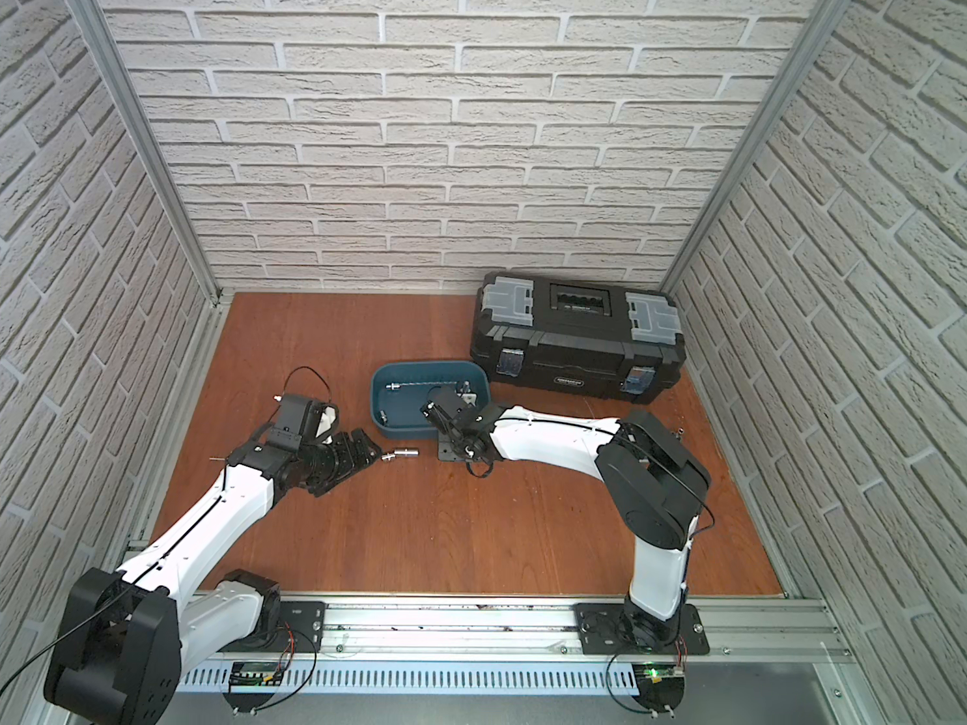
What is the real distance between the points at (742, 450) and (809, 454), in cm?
17.0
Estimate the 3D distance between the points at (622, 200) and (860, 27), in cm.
43.5
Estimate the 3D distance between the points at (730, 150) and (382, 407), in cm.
89.1
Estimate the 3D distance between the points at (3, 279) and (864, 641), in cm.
133.8
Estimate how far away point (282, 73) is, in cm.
85.3
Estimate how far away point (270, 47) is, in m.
0.82
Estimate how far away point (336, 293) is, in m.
1.24
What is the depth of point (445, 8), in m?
0.77
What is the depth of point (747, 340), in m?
0.95
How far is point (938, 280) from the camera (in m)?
0.60
